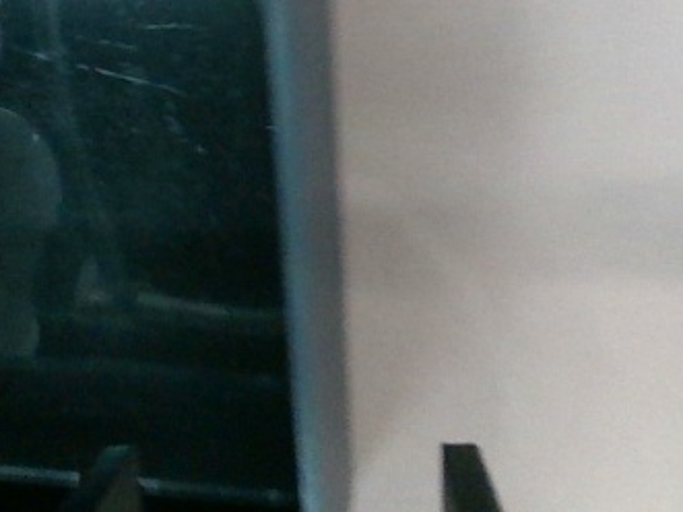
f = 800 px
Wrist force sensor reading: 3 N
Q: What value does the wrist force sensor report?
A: The wrist force sensor reports 3 N.
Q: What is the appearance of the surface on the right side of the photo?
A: Pale, plain and mostly smooth
Q: What's the distance from my viewpoint to the point seen at [306, 308]? Answer in a sentence.
A: The distance from the camera to the point seen at [306, 308] is 0.172m.
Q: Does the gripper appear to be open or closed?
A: The gripper appears to be open, as its two fingertips are apart at the bottom edge.
Q: Tell me how far into the scene the spot at [300, 98] sits, measured from the camera. Answer in a sentence.
A: The spot at [300, 98] is at a depth of 0.163m.
Q: So how far away from us is the spot at [345, 29] in this picture? Answer in a sentence.
A: The depth of the spot at [345, 29] is 0.249m.
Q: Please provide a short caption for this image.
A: Blurry view of a dark, glossy panel beside a pale surface
Q: Tell me which of the spot at [67, 341] and the spot at [630, 176] is more distant from the lens. Answer in a sentence.
A: Depth comparison of the spot at [67, 341] and the spot at [630, 176]: the farther is the spot at [67, 341].
